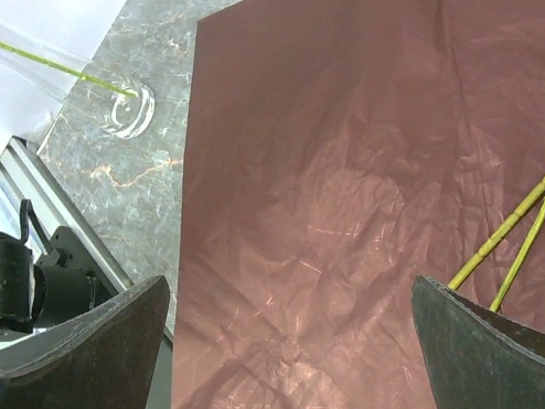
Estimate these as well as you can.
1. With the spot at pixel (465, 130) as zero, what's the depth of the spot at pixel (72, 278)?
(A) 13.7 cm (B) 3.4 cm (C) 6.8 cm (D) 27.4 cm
(A) 13.7 cm
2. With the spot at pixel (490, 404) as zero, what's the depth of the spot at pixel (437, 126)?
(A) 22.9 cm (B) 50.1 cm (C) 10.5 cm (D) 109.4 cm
(A) 22.9 cm
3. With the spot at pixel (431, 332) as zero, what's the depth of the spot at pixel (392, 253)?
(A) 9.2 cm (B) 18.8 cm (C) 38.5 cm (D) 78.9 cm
(B) 18.8 cm
